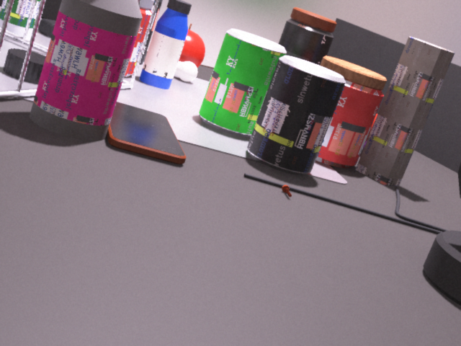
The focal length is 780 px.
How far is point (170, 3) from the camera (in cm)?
99.8
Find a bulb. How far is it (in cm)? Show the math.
Pixel: (186, 71)
Opposite edges: (183, 80), (189, 62)
Span in pixels = √((189 − 183)² + (80 − 62)²) = 19 px
True span ≈ 2.7 cm
Distance from the camera = focal length × true span ÷ span in pixels = 780 × 2.7 ÷ 19 = 110.8 cm
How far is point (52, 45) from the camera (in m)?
0.667
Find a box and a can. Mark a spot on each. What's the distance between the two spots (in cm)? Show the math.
Box: at (404, 112), depth ≈ 91.0 cm
Can: at (240, 82), depth ≈ 88.2 cm
Gap in the image plane ≈ 19.5 cm
Depth gap = 91.0 − 88.2 = 2.8 cm
Straight-line distance = √(gap in the image plane² + depth gap²) = √(19.5² + 2.8²) = 19.7 cm
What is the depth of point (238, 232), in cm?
58.9
